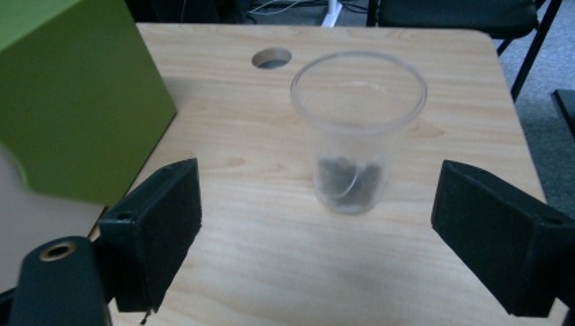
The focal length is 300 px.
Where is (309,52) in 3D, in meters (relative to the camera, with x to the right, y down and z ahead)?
(0.028, -0.135, 0.361)

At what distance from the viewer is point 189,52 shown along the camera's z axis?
1.303ft

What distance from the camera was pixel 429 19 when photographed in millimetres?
733

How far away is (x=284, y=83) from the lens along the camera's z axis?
1.067 ft

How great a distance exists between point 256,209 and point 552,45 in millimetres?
1738

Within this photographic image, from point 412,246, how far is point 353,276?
0.045 m

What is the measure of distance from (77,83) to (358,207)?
204mm

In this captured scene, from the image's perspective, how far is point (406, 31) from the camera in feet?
1.211

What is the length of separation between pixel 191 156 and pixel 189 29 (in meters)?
0.271

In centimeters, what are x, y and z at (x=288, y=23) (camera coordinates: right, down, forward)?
(0.7, -82.2, 174.1)

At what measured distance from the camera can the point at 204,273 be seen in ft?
0.641

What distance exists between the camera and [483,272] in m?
0.076

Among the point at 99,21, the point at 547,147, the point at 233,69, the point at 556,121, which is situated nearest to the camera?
the point at 99,21

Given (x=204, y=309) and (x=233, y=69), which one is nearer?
(x=204, y=309)

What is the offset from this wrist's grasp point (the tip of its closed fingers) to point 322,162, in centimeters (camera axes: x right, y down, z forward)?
(1.1, -0.7, 5.8)

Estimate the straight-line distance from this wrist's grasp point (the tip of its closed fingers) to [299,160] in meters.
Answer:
0.138

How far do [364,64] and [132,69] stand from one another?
185mm

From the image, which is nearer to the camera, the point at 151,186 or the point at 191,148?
the point at 151,186

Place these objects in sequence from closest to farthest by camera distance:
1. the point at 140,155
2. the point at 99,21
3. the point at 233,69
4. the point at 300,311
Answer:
the point at 300,311 < the point at 99,21 < the point at 140,155 < the point at 233,69

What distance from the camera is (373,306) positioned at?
0.564 feet

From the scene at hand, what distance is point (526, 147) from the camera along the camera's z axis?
234mm

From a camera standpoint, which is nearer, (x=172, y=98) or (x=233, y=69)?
(x=172, y=98)

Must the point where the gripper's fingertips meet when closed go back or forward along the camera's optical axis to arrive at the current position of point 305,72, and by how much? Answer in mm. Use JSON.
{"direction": "forward", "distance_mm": 59}

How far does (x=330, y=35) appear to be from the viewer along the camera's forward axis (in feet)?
1.252

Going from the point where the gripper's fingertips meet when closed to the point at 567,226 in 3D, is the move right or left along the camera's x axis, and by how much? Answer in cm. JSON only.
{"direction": "right", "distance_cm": 4.9}

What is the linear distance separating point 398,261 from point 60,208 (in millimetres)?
223

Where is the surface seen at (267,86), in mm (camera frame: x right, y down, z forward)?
(-21, -84, 325)
